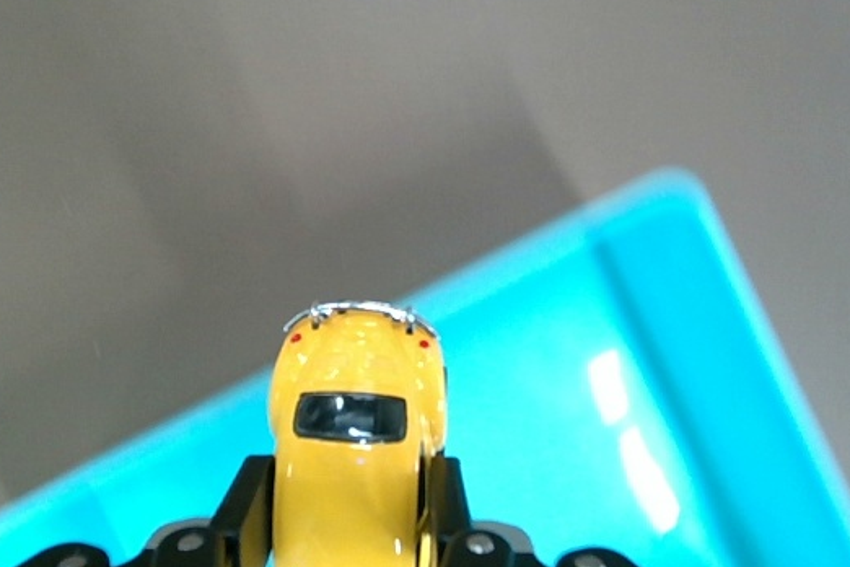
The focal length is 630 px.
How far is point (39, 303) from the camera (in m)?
0.32
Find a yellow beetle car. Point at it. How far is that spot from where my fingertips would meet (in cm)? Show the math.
Where the fingertips would meet: pixel (354, 494), depth ≈ 16.4 cm
Yellow beetle car: pixel (357, 393), depth ≈ 14.9 cm
Forward = object depth - fingertip depth = 14.9 - 16.4 = -1.5 cm
Right of the fingertips ≈ 0.2 cm
Down from the fingertips ≈ -2.9 cm
Total distance = √(forward² + right² + down²) = √((-1.5)² + 0.2² + (-2.9)²) = 3.3 cm
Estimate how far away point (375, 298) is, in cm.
31.9
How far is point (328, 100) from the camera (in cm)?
31.1
